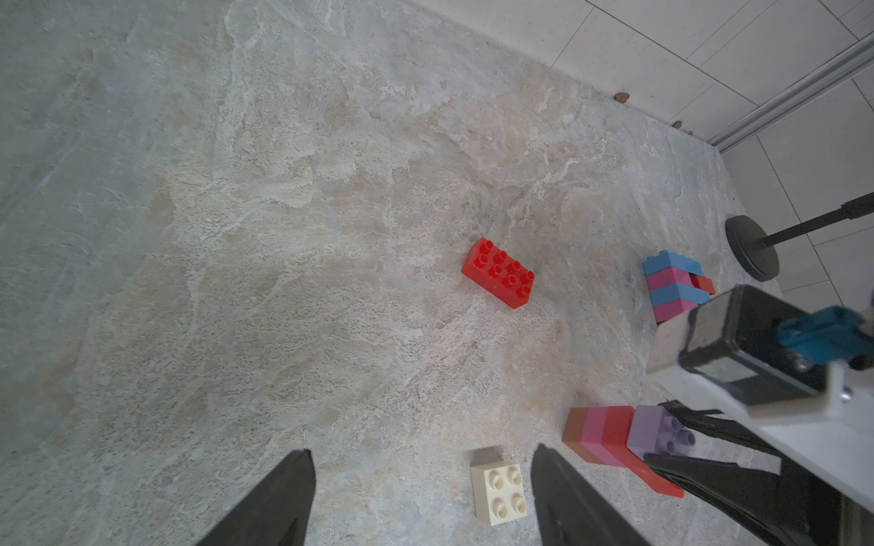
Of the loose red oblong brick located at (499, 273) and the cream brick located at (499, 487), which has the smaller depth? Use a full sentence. The loose red oblong brick located at (499, 273) and the cream brick located at (499, 487) differ in depth, and the closer of them is the cream brick.
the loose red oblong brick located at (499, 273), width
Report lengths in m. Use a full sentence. Side to side, the width of the loose red oblong brick located at (499, 273) is about 0.035 metres.
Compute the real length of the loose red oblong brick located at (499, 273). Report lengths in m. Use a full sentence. Measured end to end, the loose red oblong brick located at (499, 273) is approximately 0.064 metres.
